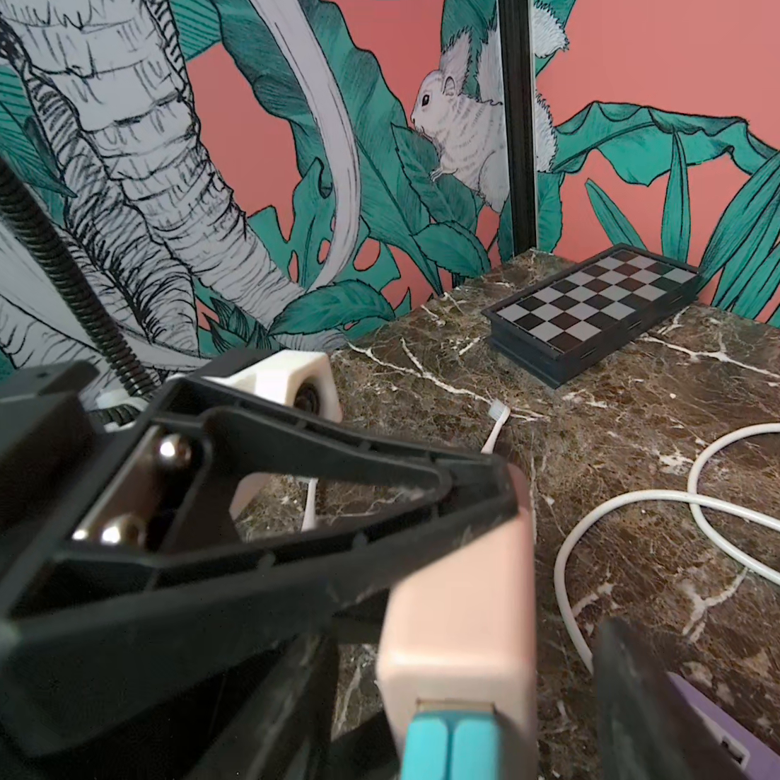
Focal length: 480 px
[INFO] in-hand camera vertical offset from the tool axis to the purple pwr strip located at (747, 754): Down: 16.3 cm
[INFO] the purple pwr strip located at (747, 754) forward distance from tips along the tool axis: 6.2 cm
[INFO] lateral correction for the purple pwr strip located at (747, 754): Right: 13.4 cm
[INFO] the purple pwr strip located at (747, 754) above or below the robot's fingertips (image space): Below
